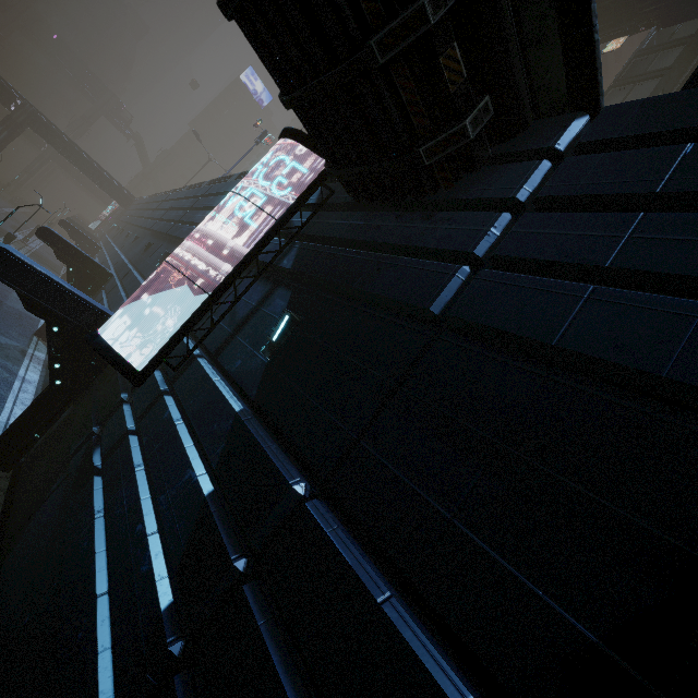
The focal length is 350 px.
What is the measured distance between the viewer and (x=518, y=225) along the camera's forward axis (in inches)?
161

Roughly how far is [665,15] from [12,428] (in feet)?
127

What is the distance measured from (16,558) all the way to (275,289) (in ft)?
23.8

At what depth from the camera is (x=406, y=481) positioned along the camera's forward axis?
3.27 m

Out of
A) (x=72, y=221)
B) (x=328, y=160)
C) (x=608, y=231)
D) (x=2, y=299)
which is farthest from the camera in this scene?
(x=72, y=221)

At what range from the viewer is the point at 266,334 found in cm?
638

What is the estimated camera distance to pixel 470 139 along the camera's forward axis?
465 cm

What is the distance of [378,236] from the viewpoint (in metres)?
5.72

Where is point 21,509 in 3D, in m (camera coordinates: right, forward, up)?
(-7.57, 8.06, -3.72)

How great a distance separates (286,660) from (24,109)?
6131 centimetres

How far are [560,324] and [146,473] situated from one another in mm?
6245

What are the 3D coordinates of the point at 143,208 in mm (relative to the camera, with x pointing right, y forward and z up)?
(-19660, 33375, 13402)

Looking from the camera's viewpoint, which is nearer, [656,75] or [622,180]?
[622,180]

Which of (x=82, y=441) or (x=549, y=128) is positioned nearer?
(x=549, y=128)

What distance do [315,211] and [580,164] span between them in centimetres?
509

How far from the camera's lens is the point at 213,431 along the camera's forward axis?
5148mm

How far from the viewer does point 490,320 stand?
139 inches

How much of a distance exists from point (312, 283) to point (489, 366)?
3.76 metres

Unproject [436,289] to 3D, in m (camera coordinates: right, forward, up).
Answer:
(1.06, 4.22, 0.72)

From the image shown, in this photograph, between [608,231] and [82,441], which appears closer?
[608,231]

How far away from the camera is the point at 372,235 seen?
586 cm

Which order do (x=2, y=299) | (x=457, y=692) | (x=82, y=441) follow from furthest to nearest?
(x=2, y=299) > (x=82, y=441) > (x=457, y=692)

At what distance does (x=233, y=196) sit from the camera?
13695 millimetres
